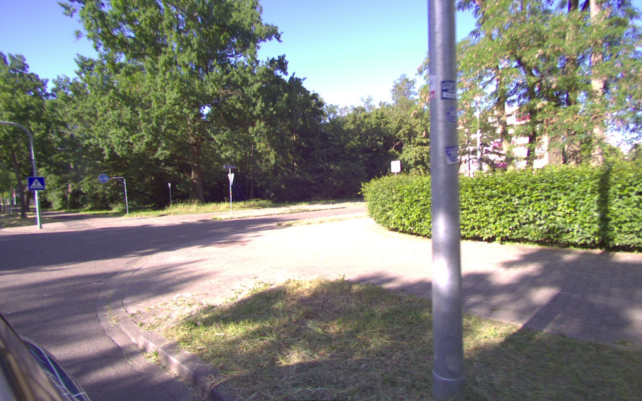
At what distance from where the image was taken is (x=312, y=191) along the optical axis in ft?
118

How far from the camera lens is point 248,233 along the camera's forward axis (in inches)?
507

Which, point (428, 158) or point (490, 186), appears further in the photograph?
point (428, 158)

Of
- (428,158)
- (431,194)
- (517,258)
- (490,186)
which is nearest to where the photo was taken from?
(517,258)

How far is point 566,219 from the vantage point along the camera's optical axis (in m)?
6.00

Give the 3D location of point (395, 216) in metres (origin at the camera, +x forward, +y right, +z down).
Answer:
(8.77, 2.09, 0.42)

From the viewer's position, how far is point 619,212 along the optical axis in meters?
5.42

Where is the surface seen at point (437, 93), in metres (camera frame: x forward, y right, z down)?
(1.98, 0.72, -0.61)

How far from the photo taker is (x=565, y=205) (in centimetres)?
595

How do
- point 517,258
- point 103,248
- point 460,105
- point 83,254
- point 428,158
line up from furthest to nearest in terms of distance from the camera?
point 428,158, point 103,248, point 83,254, point 517,258, point 460,105

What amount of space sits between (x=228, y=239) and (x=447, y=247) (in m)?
7.17

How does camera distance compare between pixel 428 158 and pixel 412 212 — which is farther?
pixel 428 158

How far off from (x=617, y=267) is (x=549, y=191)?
174 centimetres

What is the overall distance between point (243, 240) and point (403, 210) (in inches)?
196

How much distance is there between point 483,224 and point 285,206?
23880mm

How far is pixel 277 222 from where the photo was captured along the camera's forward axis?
17.3m

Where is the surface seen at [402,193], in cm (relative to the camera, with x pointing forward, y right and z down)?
(843, 217, -13)

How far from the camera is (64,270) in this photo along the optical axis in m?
7.22

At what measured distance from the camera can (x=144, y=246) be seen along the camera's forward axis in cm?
1040

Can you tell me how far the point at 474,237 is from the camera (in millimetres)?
7491

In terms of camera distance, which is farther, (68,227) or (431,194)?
(68,227)

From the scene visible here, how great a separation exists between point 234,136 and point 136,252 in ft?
58.1

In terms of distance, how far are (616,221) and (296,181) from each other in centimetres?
3266
